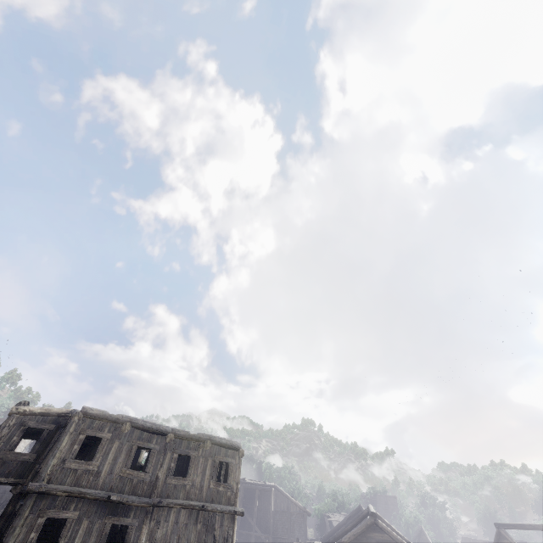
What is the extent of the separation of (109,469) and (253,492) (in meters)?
40.3

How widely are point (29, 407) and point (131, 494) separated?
255 inches

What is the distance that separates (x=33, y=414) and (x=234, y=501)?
35.9 feet

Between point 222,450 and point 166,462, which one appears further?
point 222,450

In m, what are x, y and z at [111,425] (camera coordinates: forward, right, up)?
(12.90, -7.60, -7.32)

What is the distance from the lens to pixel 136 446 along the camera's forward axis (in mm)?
13031

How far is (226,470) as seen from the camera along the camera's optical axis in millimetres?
15070

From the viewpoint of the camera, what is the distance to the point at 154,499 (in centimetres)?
1237

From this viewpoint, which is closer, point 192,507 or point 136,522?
point 136,522

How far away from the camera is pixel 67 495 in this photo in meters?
10.8

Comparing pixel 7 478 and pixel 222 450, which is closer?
pixel 7 478

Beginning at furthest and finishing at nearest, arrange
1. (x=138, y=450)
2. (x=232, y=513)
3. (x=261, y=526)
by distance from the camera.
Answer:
(x=261, y=526) → (x=138, y=450) → (x=232, y=513)

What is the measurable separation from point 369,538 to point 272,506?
27.9 metres

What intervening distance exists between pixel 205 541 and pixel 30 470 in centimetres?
852

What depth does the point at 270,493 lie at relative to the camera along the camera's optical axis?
42438 mm

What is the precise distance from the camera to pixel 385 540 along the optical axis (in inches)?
711

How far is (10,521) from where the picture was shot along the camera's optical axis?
10641 millimetres

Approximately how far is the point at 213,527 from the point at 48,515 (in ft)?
23.4

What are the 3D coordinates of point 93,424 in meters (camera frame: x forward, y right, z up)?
(12.52, -8.19, -7.06)

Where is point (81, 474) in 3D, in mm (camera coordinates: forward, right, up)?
(11391, -7991, -8525)

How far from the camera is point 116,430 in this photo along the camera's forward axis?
12.8 m

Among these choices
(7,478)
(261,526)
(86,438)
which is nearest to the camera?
(7,478)

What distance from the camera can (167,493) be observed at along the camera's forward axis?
42.2 feet
